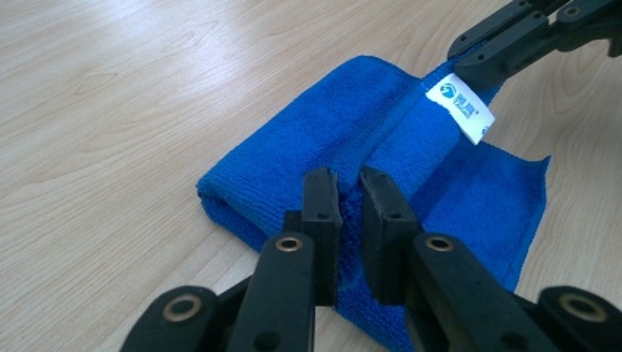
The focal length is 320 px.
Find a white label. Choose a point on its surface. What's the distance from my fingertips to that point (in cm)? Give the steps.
Where the fingertips would meet: pixel (338, 197), depth ≈ 11.4 cm
White label: pixel (452, 94), depth ≈ 15.4 cm
Forward = object depth - fingertip depth = 15.4 - 11.4 = 4.0 cm
Right of the fingertips ≈ 5.9 cm
Down from the fingertips ≈ -4.7 cm
Distance = √(forward² + right² + down²) = √(4.0² + 5.9² + (-4.7)²) = 8.5 cm
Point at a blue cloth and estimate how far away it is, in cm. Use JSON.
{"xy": [361, 118], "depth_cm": 19.1}
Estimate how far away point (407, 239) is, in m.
0.071
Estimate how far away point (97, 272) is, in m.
0.156
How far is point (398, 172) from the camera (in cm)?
10.5
